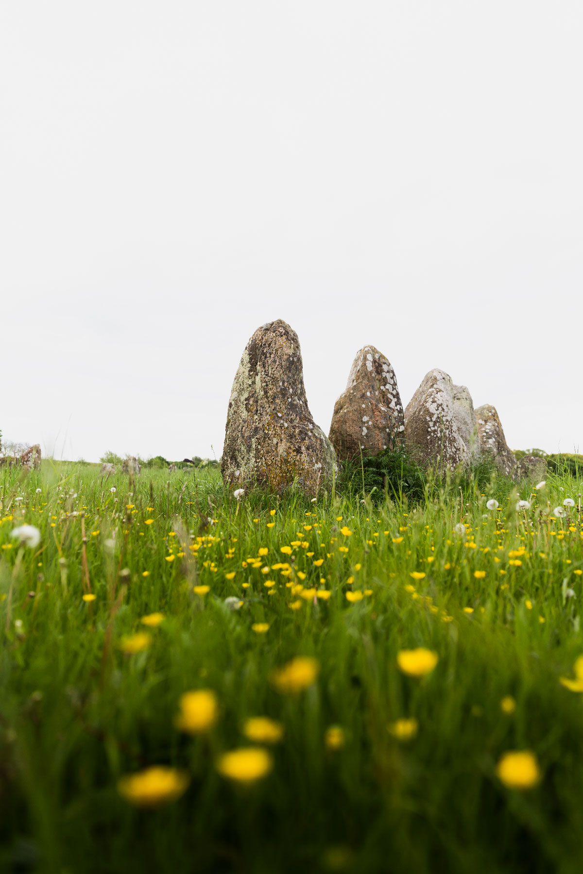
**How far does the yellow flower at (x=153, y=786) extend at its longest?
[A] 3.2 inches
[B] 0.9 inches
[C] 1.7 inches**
[B]

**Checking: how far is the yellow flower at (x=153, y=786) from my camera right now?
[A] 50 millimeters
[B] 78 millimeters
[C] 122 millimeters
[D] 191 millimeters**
[D]

